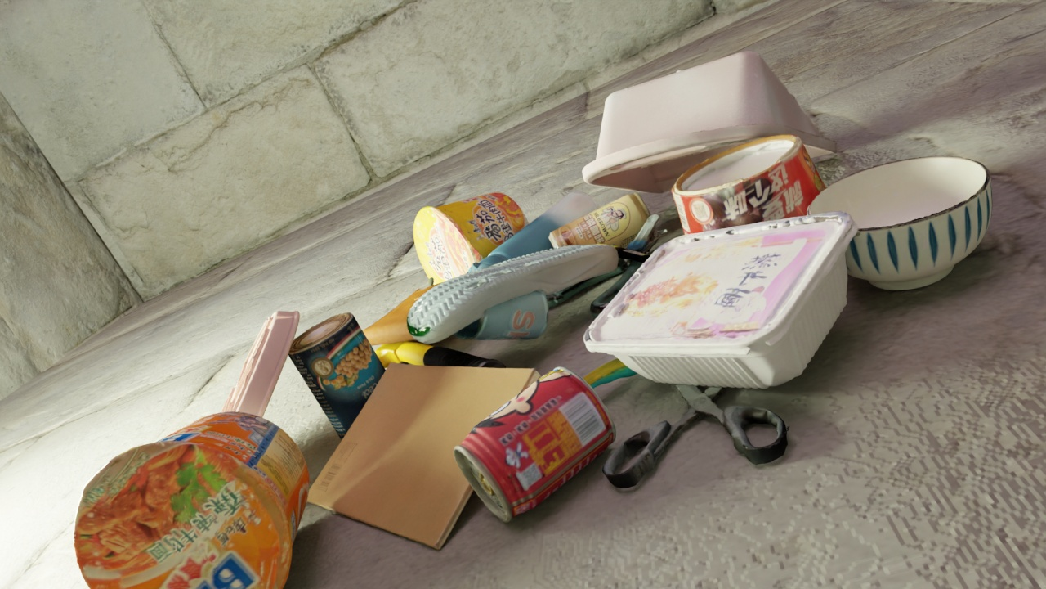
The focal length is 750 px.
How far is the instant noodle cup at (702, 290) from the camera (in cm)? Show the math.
Edge pixels: (583, 335), (847, 293)
Real span across the view ≈ 18.9 cm
Span in pixels = √((847 − 583)² + (335 − 293)²) = 267 px
Depth = focal length × real span ÷ span in pixels = 750 × 18.9 ÷ 267 = 53.1 cm
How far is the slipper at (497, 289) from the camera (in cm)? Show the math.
Edge pixels: (408, 330), (613, 246)
Real span across the view ≈ 21.9 cm
Span in pixels = √((613 − 408)² + (330 − 246)²) = 222 px
Depth = focal length × real span ÷ span in pixels = 750 × 21.9 ÷ 222 = 74.0 cm
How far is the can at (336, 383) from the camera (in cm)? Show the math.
Edge pixels: (298, 335), (353, 422)
Real span across the view ≈ 10.3 cm
Span in pixels = √((353 − 298)² + (422 − 335)²) = 103 px
Depth = focal length × real span ÷ span in pixels = 750 × 10.3 ÷ 103 = 75.0 cm
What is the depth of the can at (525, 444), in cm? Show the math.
Edge pixels: (474, 491), (598, 397)
Real span across the view ≈ 10.6 cm
Span in pixels = √((598 − 474)² + (491 − 397)²) = 156 px
Depth = focal length × real span ÷ span in pixels = 750 × 10.6 ÷ 156 = 51.0 cm
